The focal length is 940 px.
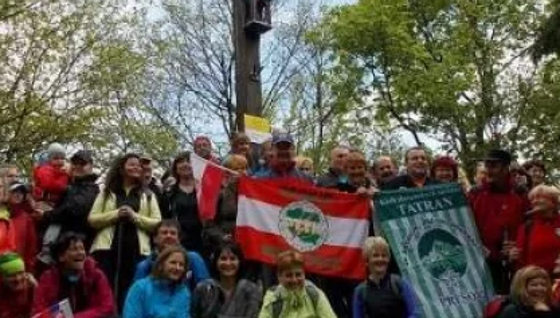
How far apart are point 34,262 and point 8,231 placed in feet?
1.16

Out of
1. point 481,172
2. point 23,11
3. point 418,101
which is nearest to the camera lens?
point 481,172

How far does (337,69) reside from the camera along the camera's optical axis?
28.3 metres

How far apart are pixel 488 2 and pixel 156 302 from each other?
2068cm

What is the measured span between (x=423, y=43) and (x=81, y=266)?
20287 mm

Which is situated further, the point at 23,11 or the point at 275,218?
the point at 23,11

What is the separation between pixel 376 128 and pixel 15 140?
14.0 m

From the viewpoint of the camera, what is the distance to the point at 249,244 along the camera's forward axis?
29.1 feet

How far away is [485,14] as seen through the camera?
26190mm

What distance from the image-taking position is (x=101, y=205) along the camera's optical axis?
860cm

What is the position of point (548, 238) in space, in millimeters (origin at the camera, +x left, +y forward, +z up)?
(-2365, 8357, -697)

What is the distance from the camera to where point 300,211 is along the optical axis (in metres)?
9.11

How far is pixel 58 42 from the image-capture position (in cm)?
1836

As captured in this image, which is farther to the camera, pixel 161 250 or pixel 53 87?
pixel 53 87

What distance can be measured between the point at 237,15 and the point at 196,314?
4602mm

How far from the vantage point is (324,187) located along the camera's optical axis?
31.1ft

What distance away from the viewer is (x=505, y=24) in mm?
26169

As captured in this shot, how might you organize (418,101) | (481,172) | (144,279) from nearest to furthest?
(144,279) < (481,172) < (418,101)

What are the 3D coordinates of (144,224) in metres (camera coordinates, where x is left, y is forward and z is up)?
(1.22, 8.50, -0.59)

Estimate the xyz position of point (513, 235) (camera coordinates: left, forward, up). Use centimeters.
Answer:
(-220, 892, -72)

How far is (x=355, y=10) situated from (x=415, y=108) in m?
3.44

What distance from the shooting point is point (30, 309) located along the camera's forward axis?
25.8 ft

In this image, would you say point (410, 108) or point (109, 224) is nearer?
point (109, 224)
